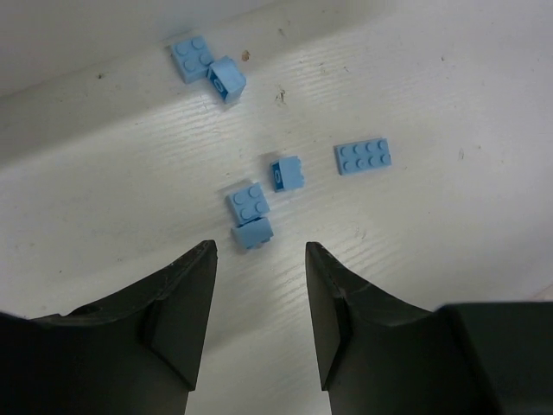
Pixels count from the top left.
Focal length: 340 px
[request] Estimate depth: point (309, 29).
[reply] I'd say 0.182 m.
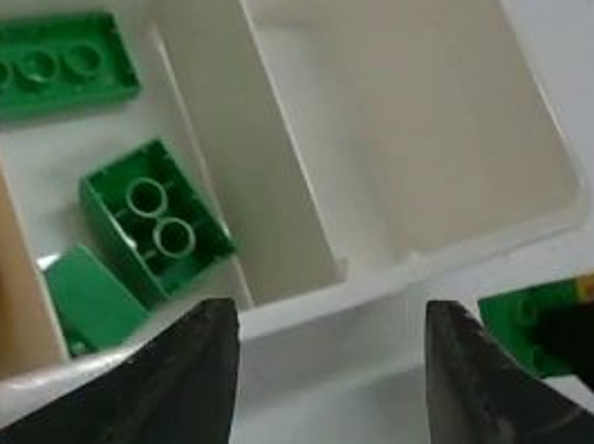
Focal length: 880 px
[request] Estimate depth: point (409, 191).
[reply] I'd say 0.354 m.
